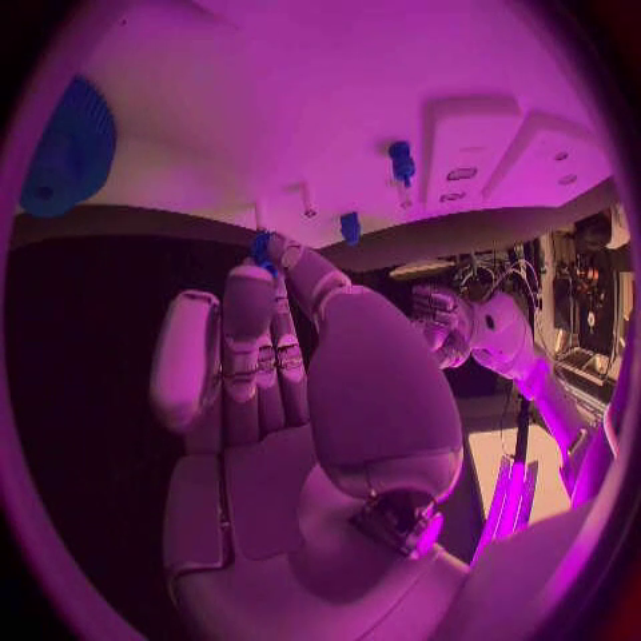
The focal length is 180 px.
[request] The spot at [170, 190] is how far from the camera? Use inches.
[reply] Close to 3.0 in.
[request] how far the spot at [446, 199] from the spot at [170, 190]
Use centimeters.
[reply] Looks like 22.0 cm.
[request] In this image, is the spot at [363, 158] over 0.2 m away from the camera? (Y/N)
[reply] N
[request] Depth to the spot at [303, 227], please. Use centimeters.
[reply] 18.9 cm.
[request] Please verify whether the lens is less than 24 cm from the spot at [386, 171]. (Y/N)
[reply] Y
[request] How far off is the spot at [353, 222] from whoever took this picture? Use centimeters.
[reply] I'd say 17.3 cm.
